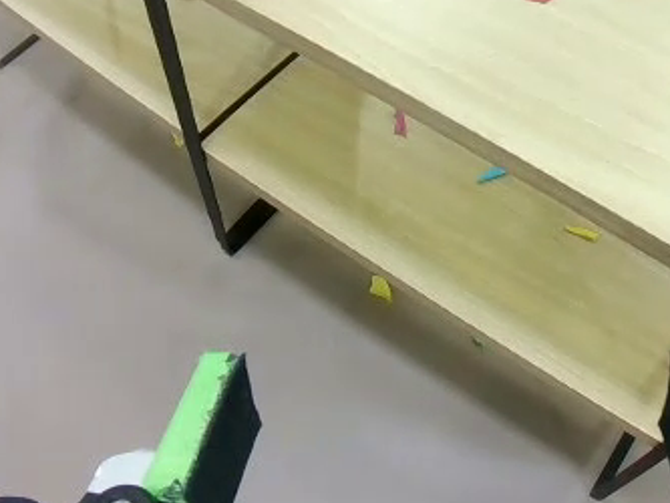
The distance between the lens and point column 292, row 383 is 620 mm.
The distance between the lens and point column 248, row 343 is 640 mm.
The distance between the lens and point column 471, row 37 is 348 mm.
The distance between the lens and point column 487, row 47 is 345 mm.
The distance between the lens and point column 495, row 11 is 358 mm.
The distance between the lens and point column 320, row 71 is 580 mm.
